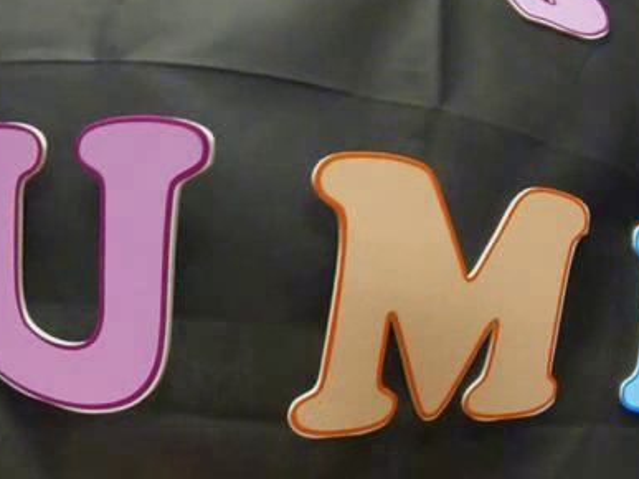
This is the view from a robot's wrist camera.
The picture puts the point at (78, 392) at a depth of 18 inches.
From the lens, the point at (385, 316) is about 20 inches away.
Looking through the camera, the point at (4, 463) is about 18 inches away.
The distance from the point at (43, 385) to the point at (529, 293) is 20 inches.
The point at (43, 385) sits 18 inches from the camera.
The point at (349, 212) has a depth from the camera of 19 inches.
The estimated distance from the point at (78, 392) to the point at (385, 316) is 12 inches.
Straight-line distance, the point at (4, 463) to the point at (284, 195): 18 inches.
